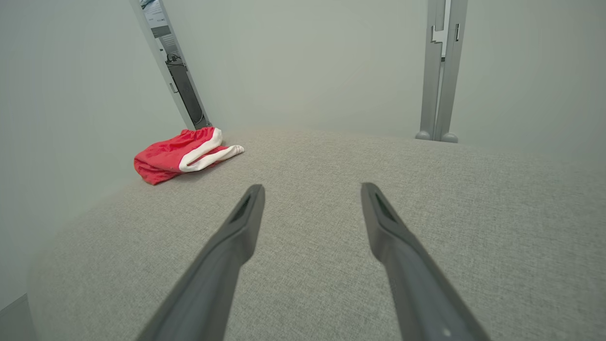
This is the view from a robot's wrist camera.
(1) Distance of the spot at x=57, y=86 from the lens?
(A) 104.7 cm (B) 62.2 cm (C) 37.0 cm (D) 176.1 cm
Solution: (B) 62.2 cm
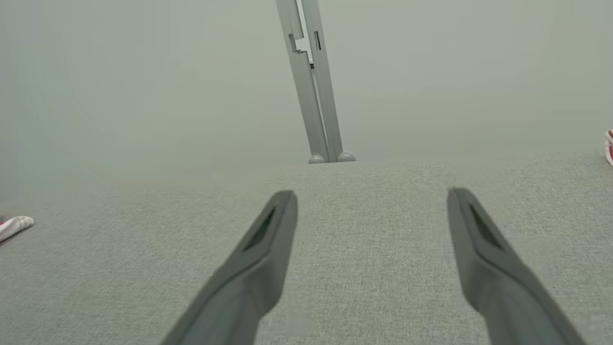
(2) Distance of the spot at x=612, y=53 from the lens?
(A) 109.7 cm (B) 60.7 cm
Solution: (B) 60.7 cm
